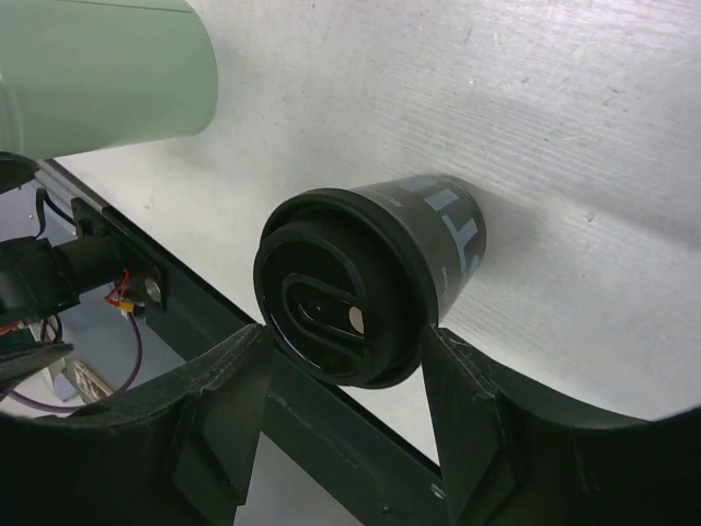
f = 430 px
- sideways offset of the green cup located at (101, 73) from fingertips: 14.8 cm left
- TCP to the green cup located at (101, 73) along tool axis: 17.3 cm
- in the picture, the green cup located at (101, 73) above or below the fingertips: above
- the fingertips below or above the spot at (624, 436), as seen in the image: above
